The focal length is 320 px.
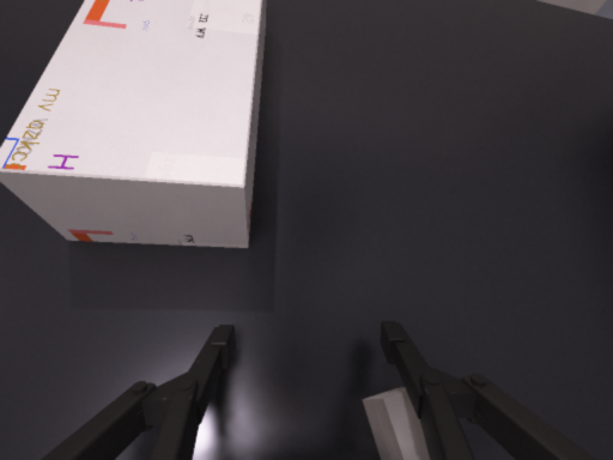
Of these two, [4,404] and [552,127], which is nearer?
[4,404]

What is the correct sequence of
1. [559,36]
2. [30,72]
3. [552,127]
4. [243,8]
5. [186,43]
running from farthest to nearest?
[559,36]
[552,127]
[30,72]
[243,8]
[186,43]

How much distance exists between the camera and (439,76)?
27.5 cm

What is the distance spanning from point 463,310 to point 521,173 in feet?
0.403

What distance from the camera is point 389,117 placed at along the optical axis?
24.2 cm

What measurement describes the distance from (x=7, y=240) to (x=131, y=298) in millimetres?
71

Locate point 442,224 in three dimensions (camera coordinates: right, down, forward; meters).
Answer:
(0.085, -0.003, 0.202)

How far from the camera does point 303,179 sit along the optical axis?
0.204 meters

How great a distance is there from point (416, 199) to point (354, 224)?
47 mm

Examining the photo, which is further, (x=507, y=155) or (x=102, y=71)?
(x=507, y=155)

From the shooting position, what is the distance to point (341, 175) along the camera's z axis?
20.9 cm

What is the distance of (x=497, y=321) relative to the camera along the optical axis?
17.6cm

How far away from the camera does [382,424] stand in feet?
0.424

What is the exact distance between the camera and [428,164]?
0.224m

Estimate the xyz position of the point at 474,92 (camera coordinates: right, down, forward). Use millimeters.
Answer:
(140, -114, 270)

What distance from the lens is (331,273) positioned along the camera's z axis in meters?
0.176

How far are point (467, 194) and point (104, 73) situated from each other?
215 millimetres
